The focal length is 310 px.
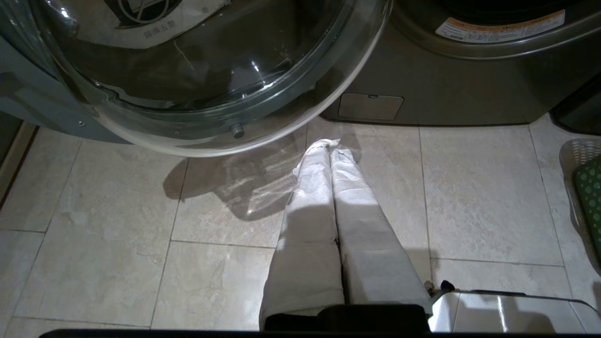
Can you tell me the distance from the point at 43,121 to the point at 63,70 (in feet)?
0.557

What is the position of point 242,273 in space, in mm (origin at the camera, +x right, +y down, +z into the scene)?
(-138, 257, 771)

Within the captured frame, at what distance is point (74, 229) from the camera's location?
0.831 m

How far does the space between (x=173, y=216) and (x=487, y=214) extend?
0.838 meters

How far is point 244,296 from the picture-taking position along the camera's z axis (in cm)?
74.9

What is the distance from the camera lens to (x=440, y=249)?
30.67 inches

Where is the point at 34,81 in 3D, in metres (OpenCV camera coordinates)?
(-0.275, -0.094, 0.326)

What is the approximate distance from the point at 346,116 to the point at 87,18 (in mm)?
668

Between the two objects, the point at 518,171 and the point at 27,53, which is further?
the point at 518,171

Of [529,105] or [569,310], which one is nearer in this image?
[569,310]

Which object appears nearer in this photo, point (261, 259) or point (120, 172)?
point (261, 259)

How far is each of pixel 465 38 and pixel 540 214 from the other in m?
0.519

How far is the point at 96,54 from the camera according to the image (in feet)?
1.150

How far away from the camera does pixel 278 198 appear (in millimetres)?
844

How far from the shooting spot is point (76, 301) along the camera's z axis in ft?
2.488

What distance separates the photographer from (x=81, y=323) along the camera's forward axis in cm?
74.1

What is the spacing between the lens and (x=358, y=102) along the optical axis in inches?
32.33

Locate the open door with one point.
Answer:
(211,70)
